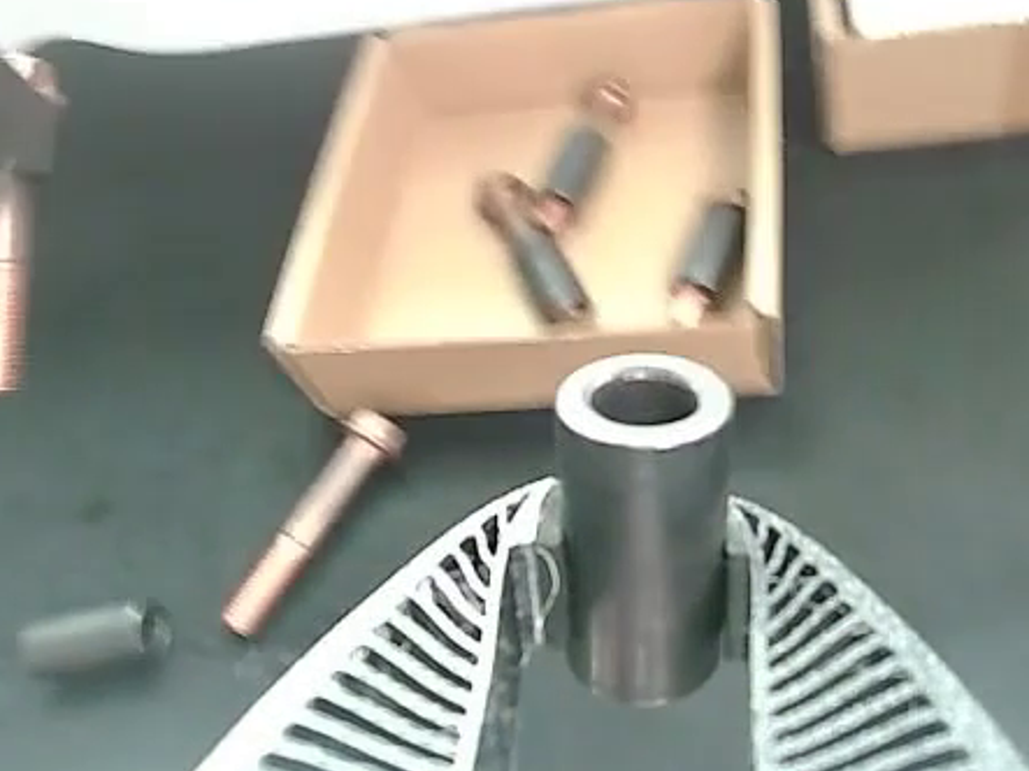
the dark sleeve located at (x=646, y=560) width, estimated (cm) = 1.9
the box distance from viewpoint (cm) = 32.3
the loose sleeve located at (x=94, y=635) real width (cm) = 1.8
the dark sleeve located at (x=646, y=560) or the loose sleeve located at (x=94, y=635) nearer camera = dark sleeve
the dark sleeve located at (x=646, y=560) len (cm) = 4.3
